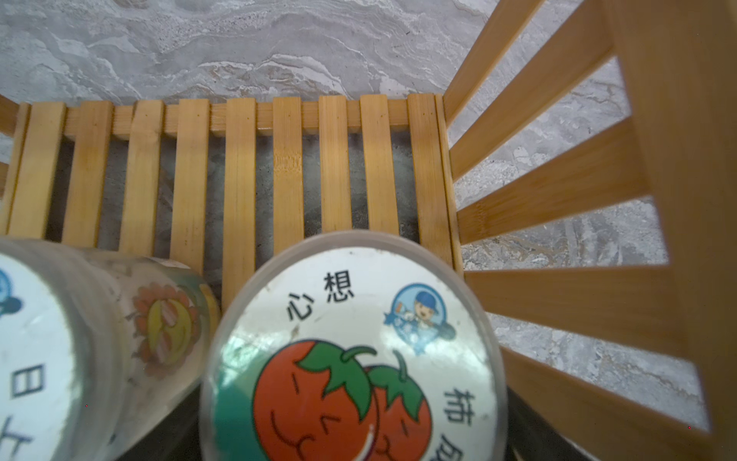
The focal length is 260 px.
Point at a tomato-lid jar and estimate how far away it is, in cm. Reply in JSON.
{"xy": [354, 352], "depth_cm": 7.0}
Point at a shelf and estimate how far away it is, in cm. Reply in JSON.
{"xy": [240, 159], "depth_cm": 17.2}
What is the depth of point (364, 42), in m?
0.22
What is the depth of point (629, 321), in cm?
7.4
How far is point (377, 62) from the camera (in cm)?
21.5
